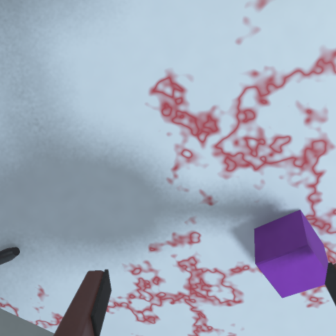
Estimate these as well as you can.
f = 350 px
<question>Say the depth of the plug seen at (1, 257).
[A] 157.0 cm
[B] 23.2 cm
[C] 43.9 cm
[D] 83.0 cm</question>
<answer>[B] 23.2 cm</answer>
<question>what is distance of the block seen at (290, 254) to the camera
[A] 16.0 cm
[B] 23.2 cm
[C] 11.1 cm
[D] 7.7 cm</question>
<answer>[A] 16.0 cm</answer>
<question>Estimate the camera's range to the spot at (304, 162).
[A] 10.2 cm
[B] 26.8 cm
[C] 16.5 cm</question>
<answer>[C] 16.5 cm</answer>
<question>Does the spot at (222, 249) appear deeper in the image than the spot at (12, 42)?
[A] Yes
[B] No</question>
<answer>[A] Yes</answer>
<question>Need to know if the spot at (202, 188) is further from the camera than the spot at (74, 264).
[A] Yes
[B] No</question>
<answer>[B] No</answer>
